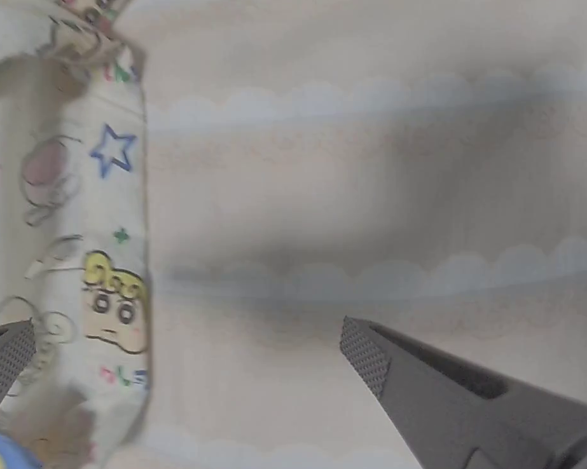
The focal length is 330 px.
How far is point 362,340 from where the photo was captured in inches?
3.86

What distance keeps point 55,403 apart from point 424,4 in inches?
10.75

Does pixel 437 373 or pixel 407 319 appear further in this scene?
pixel 407 319

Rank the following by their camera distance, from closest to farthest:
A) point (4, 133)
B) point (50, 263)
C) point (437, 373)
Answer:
point (437, 373), point (4, 133), point (50, 263)

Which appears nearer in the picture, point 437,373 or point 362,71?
point 437,373

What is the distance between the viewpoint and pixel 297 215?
14.0 cm

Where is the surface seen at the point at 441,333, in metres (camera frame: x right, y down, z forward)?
(0.061, 0.040, 0.137)

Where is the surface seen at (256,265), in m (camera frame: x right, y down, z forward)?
(-0.015, 0.013, 0.140)

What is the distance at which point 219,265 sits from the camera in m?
0.141

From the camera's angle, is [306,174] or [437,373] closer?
[437,373]

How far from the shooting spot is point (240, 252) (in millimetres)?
140

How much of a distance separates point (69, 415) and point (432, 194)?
19.9cm

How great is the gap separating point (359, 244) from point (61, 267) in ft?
0.470

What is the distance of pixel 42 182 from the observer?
0.127 m

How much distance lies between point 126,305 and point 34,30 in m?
0.135

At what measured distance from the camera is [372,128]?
0.139 m

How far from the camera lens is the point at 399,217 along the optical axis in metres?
0.138

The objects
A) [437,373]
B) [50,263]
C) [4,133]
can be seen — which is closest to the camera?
[437,373]

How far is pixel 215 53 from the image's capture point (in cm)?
14.2

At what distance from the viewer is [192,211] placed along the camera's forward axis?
14.2 cm

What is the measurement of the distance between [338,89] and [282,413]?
0.457 feet

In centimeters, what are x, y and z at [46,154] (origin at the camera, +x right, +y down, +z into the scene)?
(-12.0, -3.6, 12.7)

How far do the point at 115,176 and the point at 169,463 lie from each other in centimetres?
14.4
